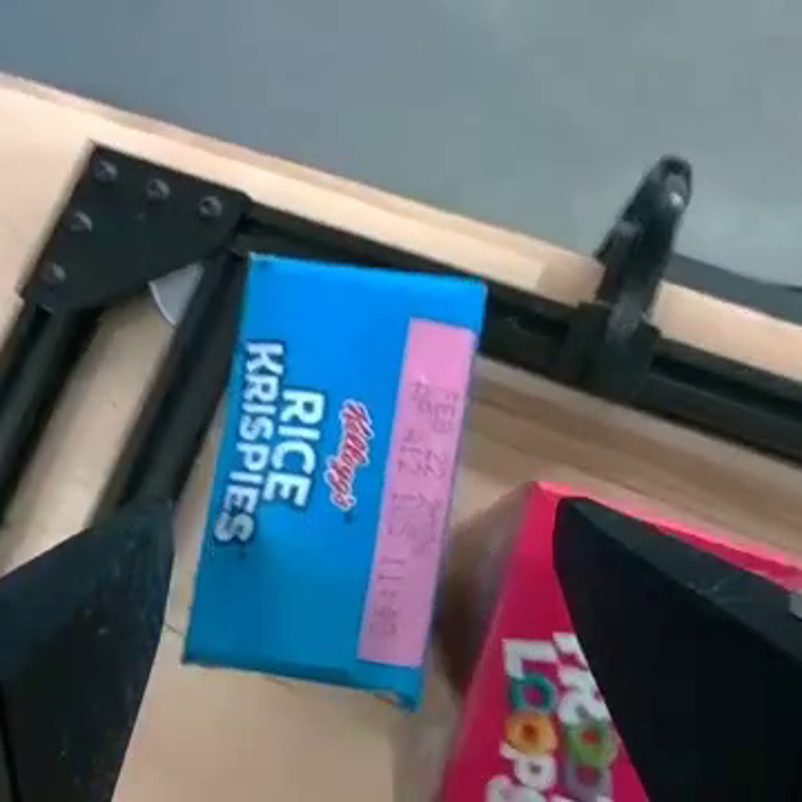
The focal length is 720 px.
[request] distance camera the blue box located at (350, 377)
I need it in inches. No need to be exact.
[reply] Approx. 5 inches.
